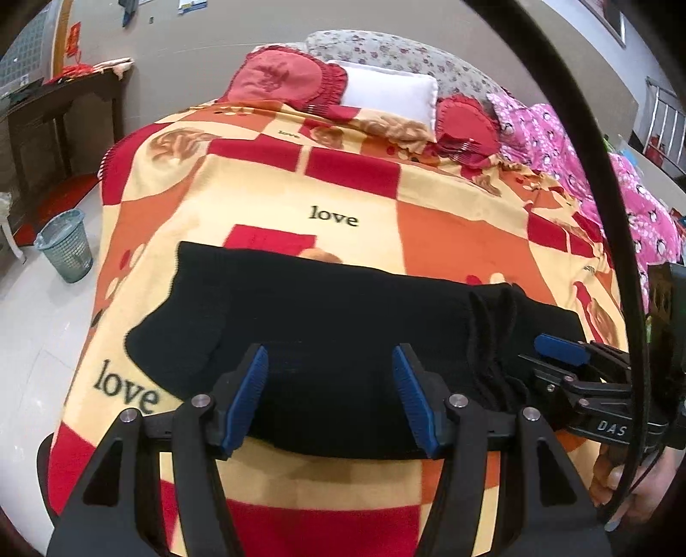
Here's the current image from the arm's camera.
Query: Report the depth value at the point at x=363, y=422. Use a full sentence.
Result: The point at x=363, y=422 appears at a camera distance of 128 mm.
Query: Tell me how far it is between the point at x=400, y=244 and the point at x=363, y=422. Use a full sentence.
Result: The segment joining the point at x=400, y=244 and the point at x=363, y=422 has a length of 200 mm.
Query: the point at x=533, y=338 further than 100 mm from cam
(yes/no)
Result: yes
